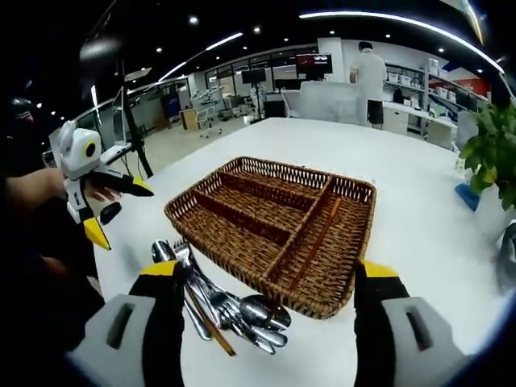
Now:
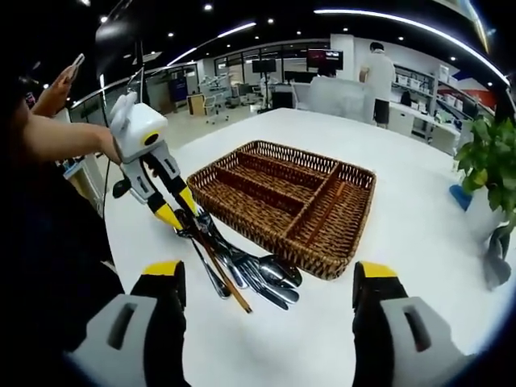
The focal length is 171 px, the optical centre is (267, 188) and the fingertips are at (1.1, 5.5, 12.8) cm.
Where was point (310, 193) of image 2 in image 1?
[300, 216]
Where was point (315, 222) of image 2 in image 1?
[306, 251]
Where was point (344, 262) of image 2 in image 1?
[338, 307]
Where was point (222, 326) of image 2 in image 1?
[205, 369]
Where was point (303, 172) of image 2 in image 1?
[291, 191]
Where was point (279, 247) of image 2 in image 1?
[261, 288]
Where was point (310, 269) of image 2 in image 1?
[299, 310]
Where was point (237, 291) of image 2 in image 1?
[219, 333]
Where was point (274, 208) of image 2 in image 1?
[259, 237]
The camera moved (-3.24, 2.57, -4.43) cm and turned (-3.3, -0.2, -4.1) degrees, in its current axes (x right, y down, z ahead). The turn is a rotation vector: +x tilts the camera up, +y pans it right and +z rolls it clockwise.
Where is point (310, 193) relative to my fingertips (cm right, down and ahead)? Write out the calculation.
In image 1: (300, 216)
Lens distortion: small
Corrected for the turn = (300, 216) rotated by (3.3, 0.2, 4.1) degrees = (299, 208)
Disparity in y = 208 − 193 = 15 px
Pixels from centre = 208 − 188 = 20 px
Depth = (focal length × move down − pixels from centre × move ahead) / disparity = (171 × 2.57 − 20 × (-4.43)) / 15 = (439.47 − (-88.6)) / 15 = 528.07 / 15 = 35.2 cm
Right of the camera ≈ 9.1 cm
Down from the camera ≈ 1.2 cm
Offset = (right, down, depth) − fingertips = (9.1, 1.2, 35.2) − (1.1, 5.5, 12.8) = (8.0, -4.3, 22.4) cm
Between the fingers? no
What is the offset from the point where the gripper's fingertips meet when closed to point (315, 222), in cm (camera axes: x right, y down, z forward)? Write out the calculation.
In image 1: (306, 251)
Lens distortion: too large to triangulate
Depth ≈ 29.6 cm
Right of the camera ≈ 8.7 cm
Down from the camera ≈ 6.2 cm
Offset = (right, down, depth) − fingertips = (8.7, 6.2, 29.6) − (1.1, 5.5, 12.8) = (7.6, 0.7, 16.8) cm
Between the fingers? no
